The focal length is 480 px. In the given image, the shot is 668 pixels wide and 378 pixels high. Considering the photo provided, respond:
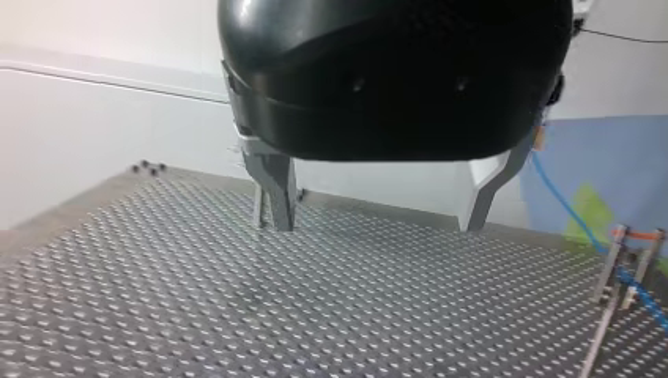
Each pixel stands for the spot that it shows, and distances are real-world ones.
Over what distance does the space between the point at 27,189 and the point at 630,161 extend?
5.397 feet

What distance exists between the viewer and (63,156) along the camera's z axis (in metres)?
1.405

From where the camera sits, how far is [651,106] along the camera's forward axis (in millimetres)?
1169

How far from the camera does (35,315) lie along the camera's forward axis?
41.8cm

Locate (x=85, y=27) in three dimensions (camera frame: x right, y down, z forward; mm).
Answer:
(-779, -542, 1475)

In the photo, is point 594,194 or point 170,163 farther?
point 170,163

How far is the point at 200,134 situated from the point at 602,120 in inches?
39.76

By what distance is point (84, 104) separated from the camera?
132.6 cm

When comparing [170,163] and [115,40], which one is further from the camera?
[115,40]

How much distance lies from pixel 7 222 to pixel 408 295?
1521 millimetres

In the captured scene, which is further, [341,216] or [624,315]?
[341,216]

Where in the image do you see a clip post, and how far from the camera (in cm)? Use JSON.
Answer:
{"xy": [616, 255], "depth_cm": 33.6}

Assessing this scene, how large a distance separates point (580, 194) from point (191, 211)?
1.927ft

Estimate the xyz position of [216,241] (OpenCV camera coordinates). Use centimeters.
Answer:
(-15.0, 4.6, 58.6)

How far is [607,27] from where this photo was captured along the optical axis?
111.8 centimetres

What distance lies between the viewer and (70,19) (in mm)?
1474

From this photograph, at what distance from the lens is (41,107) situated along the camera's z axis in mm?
1353

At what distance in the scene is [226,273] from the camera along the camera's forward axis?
0.523 m
